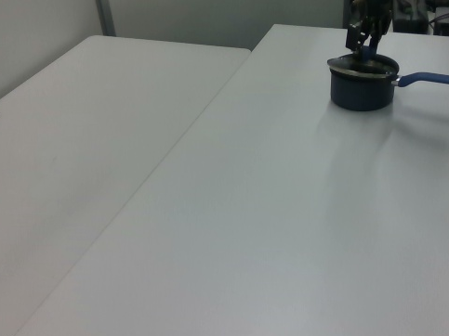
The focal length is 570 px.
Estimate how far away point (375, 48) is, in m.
1.413
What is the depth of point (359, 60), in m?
1.382
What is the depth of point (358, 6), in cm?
131.5
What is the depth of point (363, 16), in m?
1.310
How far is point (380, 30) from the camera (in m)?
1.366
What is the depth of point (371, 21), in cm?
132.9
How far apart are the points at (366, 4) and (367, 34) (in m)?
0.076
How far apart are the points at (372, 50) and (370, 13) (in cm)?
14.1
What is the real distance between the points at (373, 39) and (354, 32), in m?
0.113
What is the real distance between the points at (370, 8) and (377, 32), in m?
0.095
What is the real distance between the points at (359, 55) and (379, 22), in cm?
8.8
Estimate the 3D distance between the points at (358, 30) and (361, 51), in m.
0.073
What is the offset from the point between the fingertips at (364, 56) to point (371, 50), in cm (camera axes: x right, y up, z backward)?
1.9, 1.7, -1.4
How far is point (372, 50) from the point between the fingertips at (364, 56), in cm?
2.9
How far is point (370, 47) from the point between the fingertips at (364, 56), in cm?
3.1
